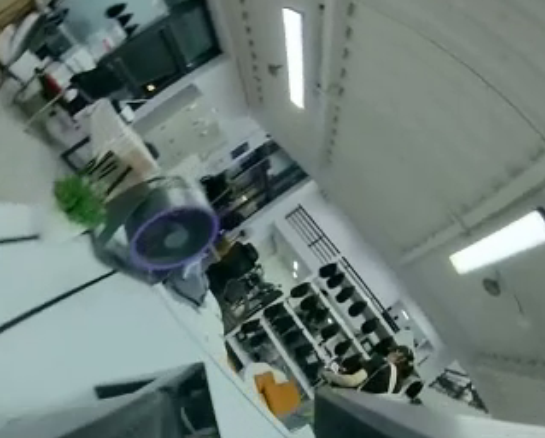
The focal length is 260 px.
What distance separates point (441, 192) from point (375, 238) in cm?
174.2

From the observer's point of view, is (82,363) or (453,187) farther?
(453,187)

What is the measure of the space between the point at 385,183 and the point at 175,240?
332.2cm

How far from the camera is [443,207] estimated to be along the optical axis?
2.568 metres

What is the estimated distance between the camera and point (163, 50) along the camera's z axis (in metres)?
3.448

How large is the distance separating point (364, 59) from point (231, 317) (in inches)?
127.65

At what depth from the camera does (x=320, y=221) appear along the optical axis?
6.359 m

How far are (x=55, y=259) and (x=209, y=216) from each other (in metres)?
0.237

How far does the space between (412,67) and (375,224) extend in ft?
8.273

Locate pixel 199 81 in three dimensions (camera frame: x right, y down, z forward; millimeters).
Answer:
(-1122, -2267, 3983)

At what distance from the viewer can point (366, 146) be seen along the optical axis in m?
3.194

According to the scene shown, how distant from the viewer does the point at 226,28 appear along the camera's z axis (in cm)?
350.0

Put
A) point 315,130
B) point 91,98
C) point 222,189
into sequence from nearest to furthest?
point 91,98
point 315,130
point 222,189

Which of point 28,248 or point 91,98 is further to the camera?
point 91,98

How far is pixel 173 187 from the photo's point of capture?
374 mm

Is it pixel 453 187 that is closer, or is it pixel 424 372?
pixel 453 187

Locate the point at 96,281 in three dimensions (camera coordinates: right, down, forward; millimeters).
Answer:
(-235, 77, 291)

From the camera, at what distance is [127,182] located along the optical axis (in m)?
2.574

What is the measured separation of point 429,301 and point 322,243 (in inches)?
116.58

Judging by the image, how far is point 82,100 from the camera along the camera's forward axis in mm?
2213

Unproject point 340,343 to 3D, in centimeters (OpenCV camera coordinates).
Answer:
(87.7, 149.1, 293.4)

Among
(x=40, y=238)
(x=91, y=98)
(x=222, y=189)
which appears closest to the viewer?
(x=40, y=238)

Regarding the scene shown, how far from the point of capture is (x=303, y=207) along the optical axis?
6.372 metres
